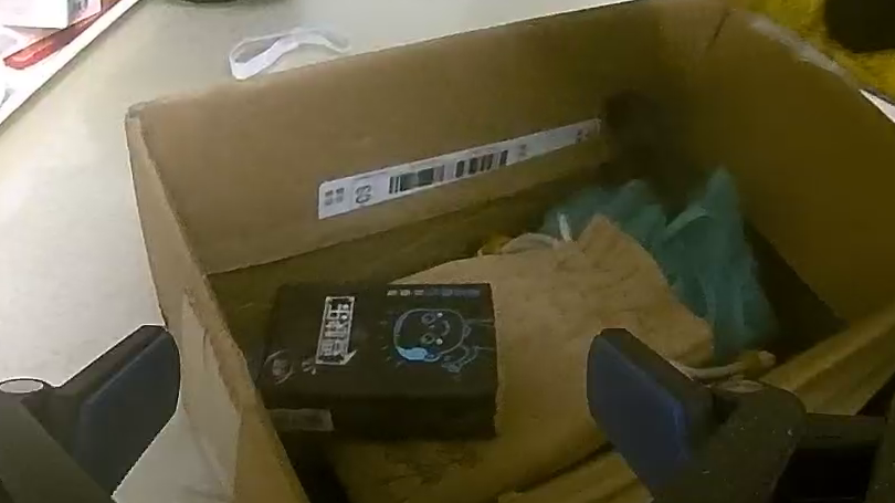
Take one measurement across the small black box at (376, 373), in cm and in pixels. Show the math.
Real span ≈ 5.2 cm
Edges: (375, 283), (377, 442)
Span in pixels = √((377 - 375)² + (442 - 283)²) = 159 px
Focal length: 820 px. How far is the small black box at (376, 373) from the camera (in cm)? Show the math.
Distance = focal length × real span / span in pixels = 820 × 5.2 / 159 = 26.8 cm
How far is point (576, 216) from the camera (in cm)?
33.2
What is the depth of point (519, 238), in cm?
33.4
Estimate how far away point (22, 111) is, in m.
0.493
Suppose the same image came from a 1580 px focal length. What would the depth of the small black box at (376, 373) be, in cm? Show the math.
Distance = focal length × real span / span in pixels = 1580 × 5.2 / 159 = 51.7 cm
